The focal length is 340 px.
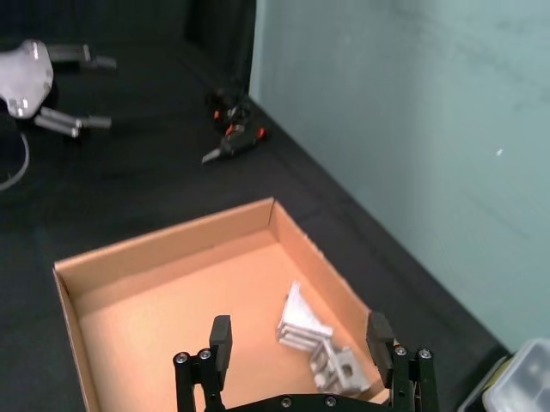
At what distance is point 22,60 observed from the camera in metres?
0.300

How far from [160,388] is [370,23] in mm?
714

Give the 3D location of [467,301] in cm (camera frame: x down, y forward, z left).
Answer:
(18.2, 64.2, -37.0)

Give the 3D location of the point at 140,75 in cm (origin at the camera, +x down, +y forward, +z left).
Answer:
(-22.8, 58.1, 23.1)

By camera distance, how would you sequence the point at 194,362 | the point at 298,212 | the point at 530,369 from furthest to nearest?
the point at 298,212 → the point at 530,369 → the point at 194,362

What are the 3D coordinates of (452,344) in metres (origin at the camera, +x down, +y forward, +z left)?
(0.129, 0.313, -0.166)

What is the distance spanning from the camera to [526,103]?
0.479 m

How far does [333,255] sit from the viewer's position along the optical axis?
36.6 cm

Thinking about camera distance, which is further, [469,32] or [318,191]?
[469,32]

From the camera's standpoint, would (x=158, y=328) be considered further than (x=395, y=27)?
No

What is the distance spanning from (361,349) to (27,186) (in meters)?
0.372

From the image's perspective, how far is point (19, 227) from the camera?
317 mm

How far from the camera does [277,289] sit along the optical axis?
31.9 cm

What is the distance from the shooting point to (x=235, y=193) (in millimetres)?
409

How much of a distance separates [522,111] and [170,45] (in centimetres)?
64.6

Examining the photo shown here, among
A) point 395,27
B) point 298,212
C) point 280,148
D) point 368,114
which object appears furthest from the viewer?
point 368,114

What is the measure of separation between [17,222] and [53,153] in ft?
0.370

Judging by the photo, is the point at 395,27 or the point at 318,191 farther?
the point at 395,27

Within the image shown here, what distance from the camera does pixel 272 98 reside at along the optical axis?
1.051m

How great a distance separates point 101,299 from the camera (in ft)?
0.917

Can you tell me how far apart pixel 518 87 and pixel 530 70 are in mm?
25

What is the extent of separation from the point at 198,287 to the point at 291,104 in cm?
77.1

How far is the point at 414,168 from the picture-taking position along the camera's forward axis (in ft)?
2.188
